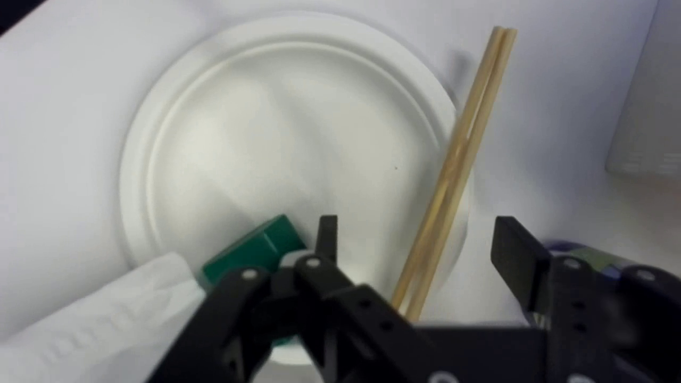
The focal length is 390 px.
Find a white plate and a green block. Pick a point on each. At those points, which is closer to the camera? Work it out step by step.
White plate: pixel (292, 32), depth ≈ 18.2 cm
Green block: pixel (255, 250), depth ≈ 15.7 cm
Comparison: 15.7 < 18.2
Answer: green block
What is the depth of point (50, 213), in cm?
17.6
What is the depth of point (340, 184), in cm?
19.1
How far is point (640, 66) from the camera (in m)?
0.210
